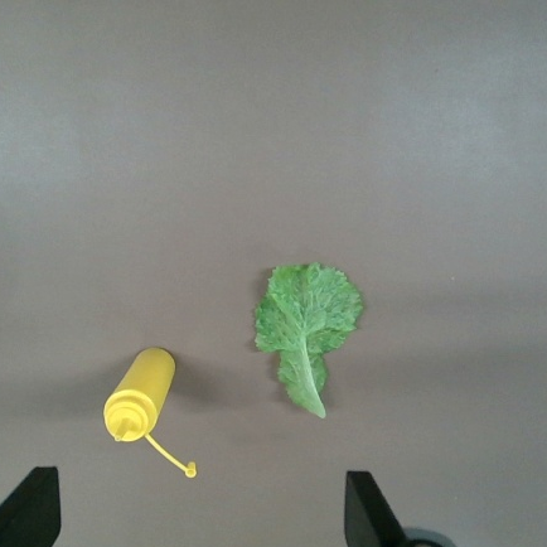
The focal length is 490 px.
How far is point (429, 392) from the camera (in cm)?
57.7
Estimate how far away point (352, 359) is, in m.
0.568
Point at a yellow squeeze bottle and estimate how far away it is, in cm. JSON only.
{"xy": [132, 406], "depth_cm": 42.1}
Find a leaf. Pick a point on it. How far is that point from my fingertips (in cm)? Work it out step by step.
Where the fingertips would meet: pixel (206, 482), depth ~ 16.4 cm
Leaf: pixel (309, 309), depth ~ 53.5 cm
Ahead = object depth - fingertip depth = 53.5 - 16.4 = 37.1 cm
Right of the fingertips ~ 8.8 cm
Down from the fingertips ~ -5.4 cm
Distance = sqrt(ahead**2 + right**2 + down**2) = sqrt(37.1**2 + 8.8**2 + (-5.4)**2) = 38.5 cm
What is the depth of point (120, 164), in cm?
51.8
